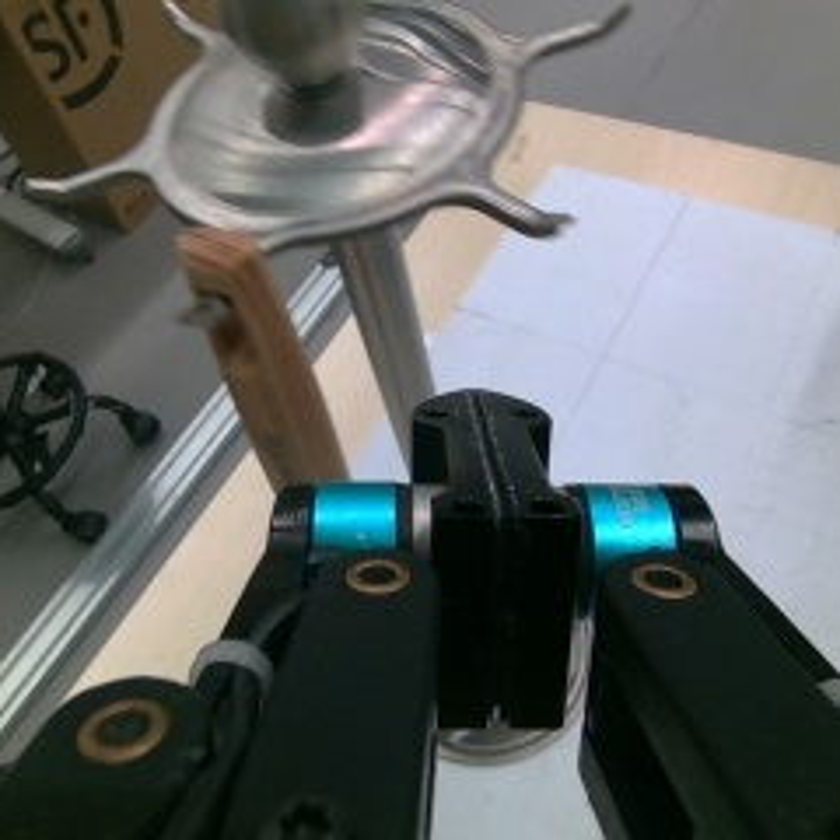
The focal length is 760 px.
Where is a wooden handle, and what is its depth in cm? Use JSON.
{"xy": [253, 337], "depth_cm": 14.8}
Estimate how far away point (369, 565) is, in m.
0.07
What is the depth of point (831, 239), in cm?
61.6
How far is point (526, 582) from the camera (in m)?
0.08
